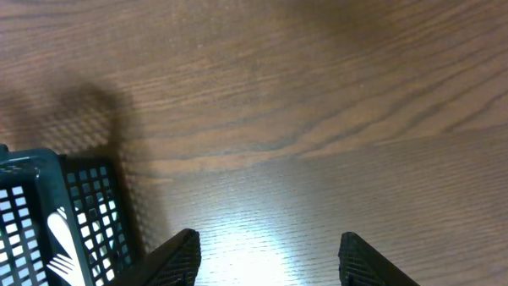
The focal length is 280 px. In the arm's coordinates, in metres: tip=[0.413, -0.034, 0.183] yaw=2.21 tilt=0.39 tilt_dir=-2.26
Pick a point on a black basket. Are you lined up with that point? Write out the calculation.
Black basket: pixel (89, 199)
Going straight down, the gripper lands at: (287, 175)
Offset right in the image ≈ -0.184 m
Offset up in the image ≈ -0.019 m
Image right, in the arm's axes = (cos(yaw), sin(yaw)) = (cos(2.21), sin(2.21)) = (-0.597, 0.803)
Image up, in the arm's axes = (-sin(yaw), cos(yaw)) = (-0.803, -0.597)
Move = offset right × image right + offset up × image up = -0.184 × (-0.597, 0.803) + (-0.019) × (-0.803, -0.597) = (0.125, -0.136) m
Goal = tip + move = (0.413, -0.034) + (0.125, -0.136) = (0.538, -0.170) m
Distance to move = √(0.125² + (-0.136)²) = 0.185 m
Lined up (within 0.02 m)? 0.185 ≥ 0.02, so no
